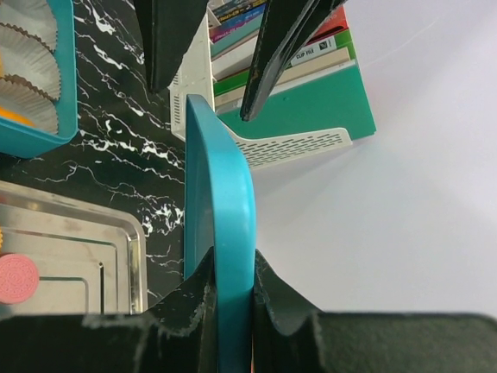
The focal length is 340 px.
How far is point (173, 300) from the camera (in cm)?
8.8
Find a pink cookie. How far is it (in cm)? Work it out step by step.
Pixel: (9, 280)
Edges: (9, 254), (9, 304)
Size in pixels = 304 − 254 = 50 px
Actual size ≈ 4.4 cm
Depth = focal length × actual size / size in pixels = 340 × 4.4 / 50 = 29.9 cm
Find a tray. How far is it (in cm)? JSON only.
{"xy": [84, 246], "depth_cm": 38.3}
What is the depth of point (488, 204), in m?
0.570
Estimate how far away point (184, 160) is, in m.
0.616
